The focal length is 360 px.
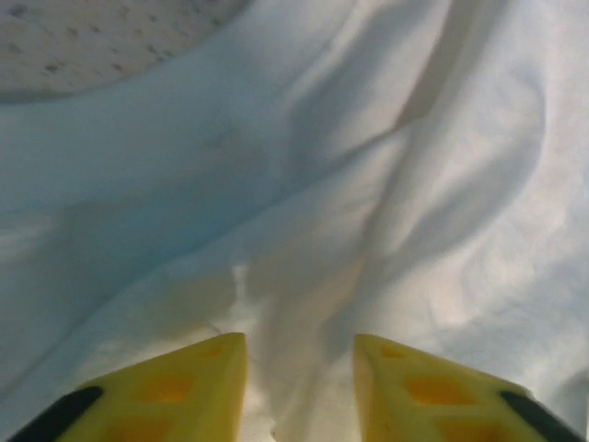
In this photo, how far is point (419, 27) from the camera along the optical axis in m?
0.117

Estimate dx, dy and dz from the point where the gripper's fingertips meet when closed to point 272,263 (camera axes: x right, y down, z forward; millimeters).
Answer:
(-8, -21, 17)

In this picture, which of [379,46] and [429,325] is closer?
[379,46]

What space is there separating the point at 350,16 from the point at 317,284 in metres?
0.084

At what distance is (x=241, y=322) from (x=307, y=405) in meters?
0.043

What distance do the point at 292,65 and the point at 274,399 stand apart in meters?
0.106

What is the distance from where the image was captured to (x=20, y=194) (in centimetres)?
8.2

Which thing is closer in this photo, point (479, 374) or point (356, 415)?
point (479, 374)

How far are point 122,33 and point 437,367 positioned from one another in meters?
0.102

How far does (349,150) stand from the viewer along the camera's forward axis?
113 mm

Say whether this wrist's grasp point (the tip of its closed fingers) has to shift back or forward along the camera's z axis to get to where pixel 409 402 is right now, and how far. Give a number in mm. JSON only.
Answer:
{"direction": "back", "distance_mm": 32}

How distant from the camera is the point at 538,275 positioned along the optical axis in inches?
6.57

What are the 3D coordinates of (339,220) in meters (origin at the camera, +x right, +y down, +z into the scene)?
(0.014, 0.000, 0.116)

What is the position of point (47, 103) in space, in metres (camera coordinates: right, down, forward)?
(-0.056, -0.027, 0.081)

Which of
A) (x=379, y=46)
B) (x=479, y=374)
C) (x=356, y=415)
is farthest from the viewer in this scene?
(x=356, y=415)

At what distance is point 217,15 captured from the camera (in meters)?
0.092

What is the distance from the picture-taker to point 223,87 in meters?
0.095

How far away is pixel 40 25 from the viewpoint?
0.256ft

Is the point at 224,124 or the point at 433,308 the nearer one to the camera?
the point at 224,124

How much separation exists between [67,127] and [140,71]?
0.071 feet

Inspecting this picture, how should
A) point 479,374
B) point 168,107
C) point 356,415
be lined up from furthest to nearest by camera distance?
1. point 356,415
2. point 168,107
3. point 479,374

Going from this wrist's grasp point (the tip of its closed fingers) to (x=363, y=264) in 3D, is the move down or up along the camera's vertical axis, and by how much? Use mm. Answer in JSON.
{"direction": "up", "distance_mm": 19}

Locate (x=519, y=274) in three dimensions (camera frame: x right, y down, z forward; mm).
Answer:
(102, 25, 160)

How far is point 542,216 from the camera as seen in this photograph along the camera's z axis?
0.160 metres

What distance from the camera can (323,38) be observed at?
10.4 centimetres

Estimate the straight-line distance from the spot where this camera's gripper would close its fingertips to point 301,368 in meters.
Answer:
0.033

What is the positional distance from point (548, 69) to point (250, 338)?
0.516ft
